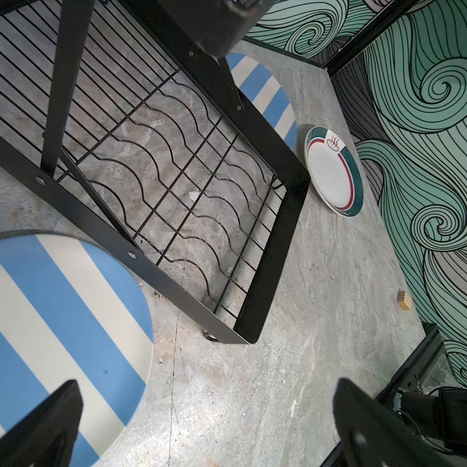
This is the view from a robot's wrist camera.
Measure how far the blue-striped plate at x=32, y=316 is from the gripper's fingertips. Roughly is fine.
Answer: 8 inches, roughly.
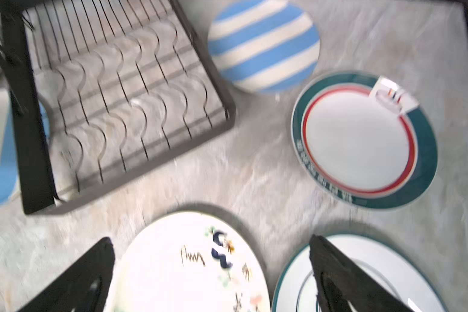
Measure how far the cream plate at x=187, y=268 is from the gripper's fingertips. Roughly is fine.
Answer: 9 inches, roughly.
